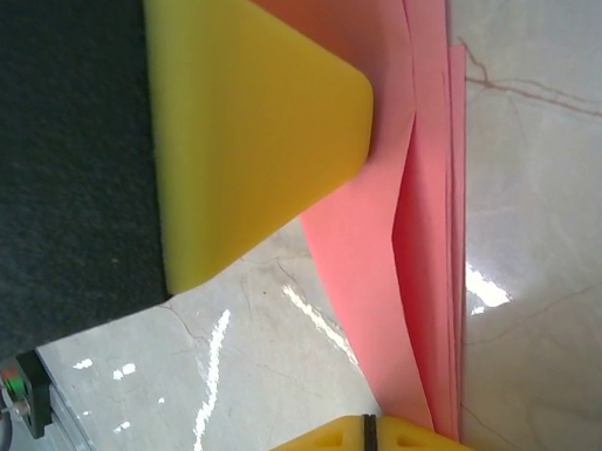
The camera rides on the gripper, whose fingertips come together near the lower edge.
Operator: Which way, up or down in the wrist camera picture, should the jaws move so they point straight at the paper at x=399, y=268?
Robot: In the picture, up.
